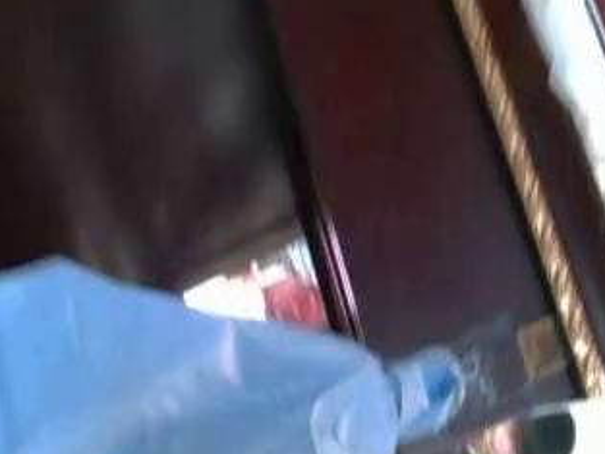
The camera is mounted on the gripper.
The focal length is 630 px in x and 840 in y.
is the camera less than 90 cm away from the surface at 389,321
Yes.
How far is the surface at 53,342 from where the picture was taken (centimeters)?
39
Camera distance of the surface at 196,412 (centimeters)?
40
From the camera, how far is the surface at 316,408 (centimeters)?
40
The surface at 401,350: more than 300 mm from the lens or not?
Yes.
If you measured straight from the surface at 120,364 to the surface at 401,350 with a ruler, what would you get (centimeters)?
19
